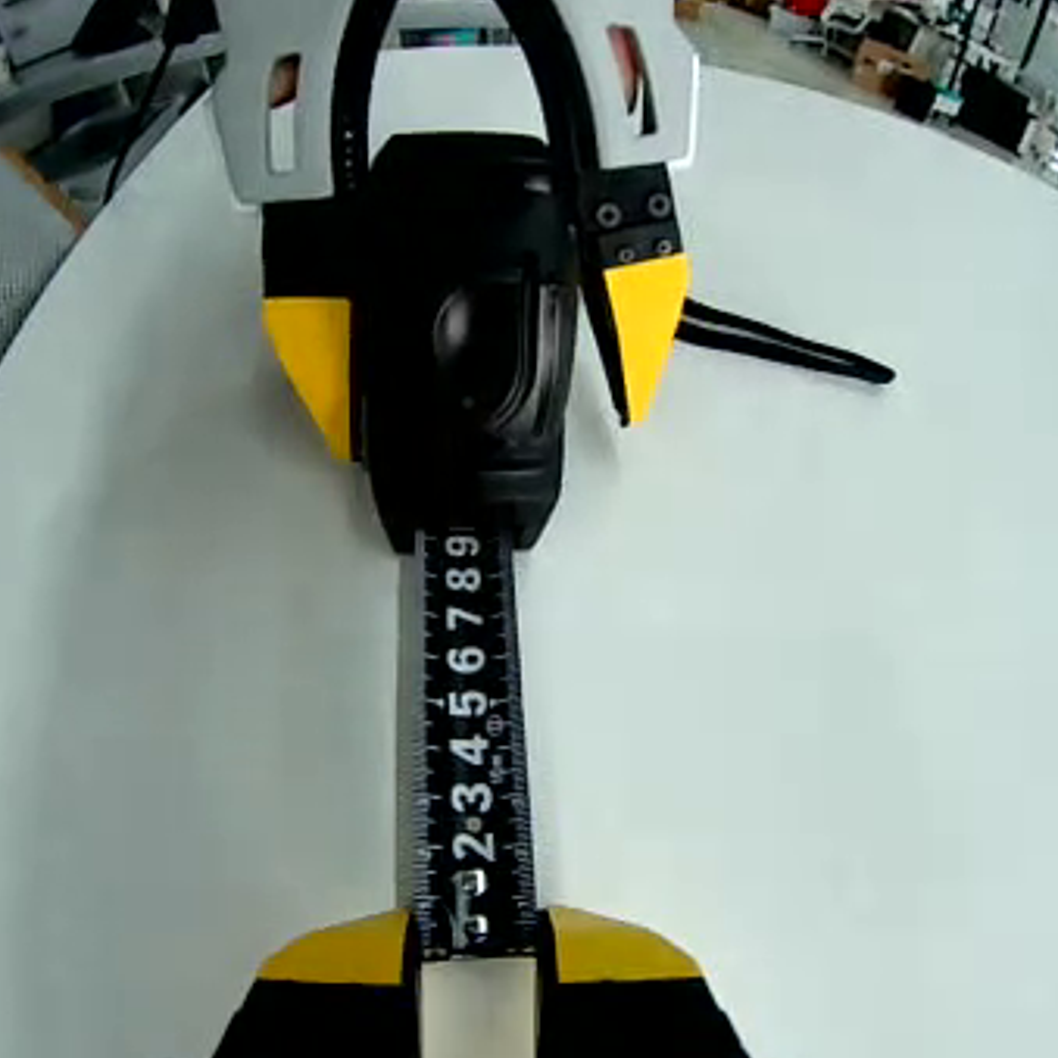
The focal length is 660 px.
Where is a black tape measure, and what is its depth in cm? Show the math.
Pixel: (469, 788)
Edges: (419, 745), (525, 745)
Size in the image = 525 - 419 = 106 px
Real size ~ 2.2 cm
Distance from the camera = focal length * real size / size in the image = 660 * 2.2 / 106 = 13.7 cm
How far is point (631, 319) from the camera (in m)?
0.143
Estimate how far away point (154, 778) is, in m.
0.136
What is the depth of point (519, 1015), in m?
0.116
